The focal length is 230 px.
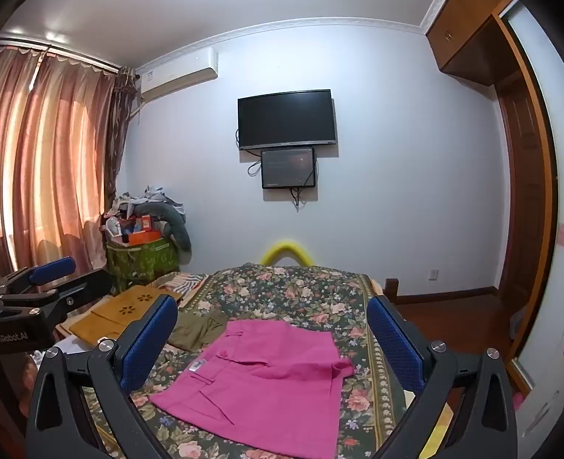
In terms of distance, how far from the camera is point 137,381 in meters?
0.06

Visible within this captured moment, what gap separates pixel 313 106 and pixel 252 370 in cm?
164.0

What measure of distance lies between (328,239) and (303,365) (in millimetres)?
1341

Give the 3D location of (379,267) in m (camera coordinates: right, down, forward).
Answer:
(0.782, 0.294, 1.674)

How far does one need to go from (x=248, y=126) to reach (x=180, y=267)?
1.41m

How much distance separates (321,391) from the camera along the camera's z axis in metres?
0.36

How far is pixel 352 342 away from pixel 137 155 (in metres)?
2.42

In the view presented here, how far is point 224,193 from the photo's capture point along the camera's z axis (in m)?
1.80

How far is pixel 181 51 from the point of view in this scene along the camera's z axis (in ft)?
5.14

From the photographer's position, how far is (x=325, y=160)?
1.62 metres

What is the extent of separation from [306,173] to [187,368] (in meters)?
1.43

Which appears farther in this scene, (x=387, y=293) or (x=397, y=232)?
(x=397, y=232)

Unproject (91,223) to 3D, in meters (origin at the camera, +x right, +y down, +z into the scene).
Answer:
(-1.674, -0.073, 1.481)

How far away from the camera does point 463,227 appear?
58.52 inches

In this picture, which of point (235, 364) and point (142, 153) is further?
point (142, 153)

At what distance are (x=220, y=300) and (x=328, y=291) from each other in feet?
1.42

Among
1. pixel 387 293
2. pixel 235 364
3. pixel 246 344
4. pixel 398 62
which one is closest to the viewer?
pixel 235 364

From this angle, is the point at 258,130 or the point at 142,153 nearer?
the point at 258,130

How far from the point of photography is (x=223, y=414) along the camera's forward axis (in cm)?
25.6

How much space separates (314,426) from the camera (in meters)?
0.26

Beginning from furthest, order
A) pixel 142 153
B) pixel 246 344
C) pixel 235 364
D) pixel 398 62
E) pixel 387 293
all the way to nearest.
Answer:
pixel 142 153 > pixel 398 62 > pixel 387 293 > pixel 246 344 > pixel 235 364

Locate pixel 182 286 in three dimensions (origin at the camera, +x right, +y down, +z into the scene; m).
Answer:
(-0.548, 0.312, 1.139)

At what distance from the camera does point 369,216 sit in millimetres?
1626
